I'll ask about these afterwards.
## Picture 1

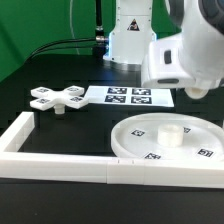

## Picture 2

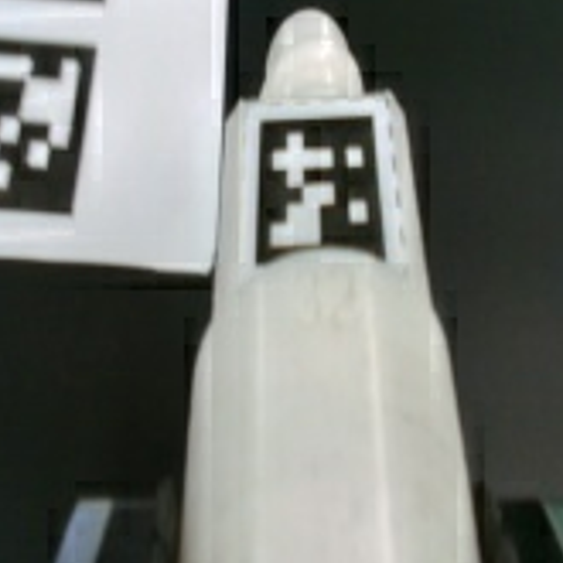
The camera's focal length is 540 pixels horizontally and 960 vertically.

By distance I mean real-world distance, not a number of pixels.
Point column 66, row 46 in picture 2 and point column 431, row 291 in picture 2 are 0.15 metres apart.
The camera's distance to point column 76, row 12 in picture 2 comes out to 0.22 metres.
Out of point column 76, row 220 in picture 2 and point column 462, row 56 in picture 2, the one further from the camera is point column 462, row 56 in picture 2.
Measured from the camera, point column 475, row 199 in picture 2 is 0.20 metres away.
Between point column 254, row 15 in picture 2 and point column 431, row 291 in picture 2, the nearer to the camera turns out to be point column 431, row 291 in picture 2.
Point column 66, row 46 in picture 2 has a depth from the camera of 0.21 metres.
